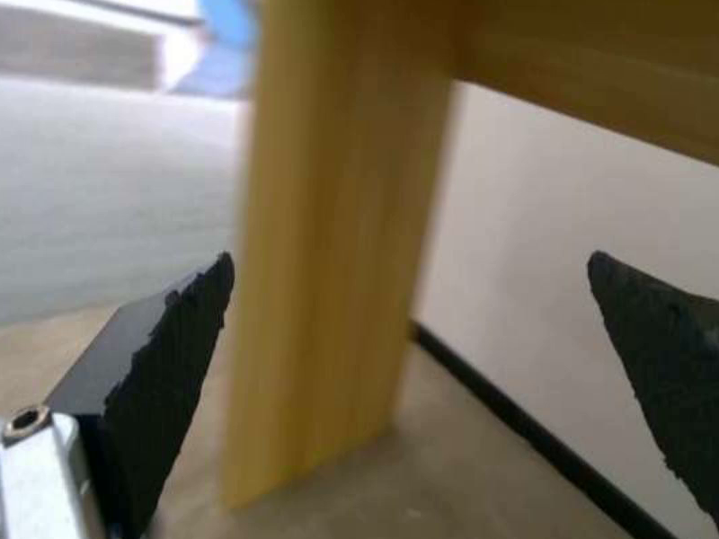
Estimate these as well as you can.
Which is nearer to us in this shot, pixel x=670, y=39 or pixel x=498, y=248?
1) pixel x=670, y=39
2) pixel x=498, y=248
1)
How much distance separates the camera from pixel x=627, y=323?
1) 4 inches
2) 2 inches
1)
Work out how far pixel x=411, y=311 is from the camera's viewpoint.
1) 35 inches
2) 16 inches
1)
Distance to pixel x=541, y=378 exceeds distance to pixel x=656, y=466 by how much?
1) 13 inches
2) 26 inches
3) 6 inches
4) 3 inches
3)
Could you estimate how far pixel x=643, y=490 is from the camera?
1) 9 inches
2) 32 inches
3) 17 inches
2)
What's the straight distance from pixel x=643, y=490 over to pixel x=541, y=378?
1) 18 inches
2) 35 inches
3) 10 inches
3)
